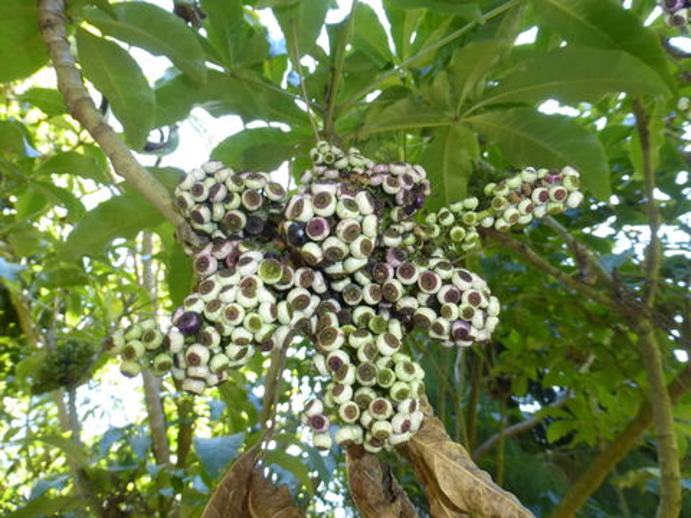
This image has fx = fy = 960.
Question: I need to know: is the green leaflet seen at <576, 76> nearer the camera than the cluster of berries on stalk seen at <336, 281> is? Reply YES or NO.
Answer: NO.

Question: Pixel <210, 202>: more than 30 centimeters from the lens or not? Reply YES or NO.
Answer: YES.

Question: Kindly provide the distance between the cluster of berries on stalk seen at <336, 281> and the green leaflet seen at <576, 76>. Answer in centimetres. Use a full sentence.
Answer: The actual distance between the cluster of berries on stalk seen at <336, 281> and the green leaflet seen at <576, 76> is close to 31.5 centimeters.

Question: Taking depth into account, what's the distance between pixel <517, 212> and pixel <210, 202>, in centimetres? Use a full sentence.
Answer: The vector from pixel <517, 212> to pixel <210, 202> has a length of 24.3 centimeters.

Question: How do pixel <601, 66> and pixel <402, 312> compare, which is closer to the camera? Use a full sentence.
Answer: Of pixel <601, 66> and pixel <402, 312>, nearest the camera position is pixel <402, 312>.

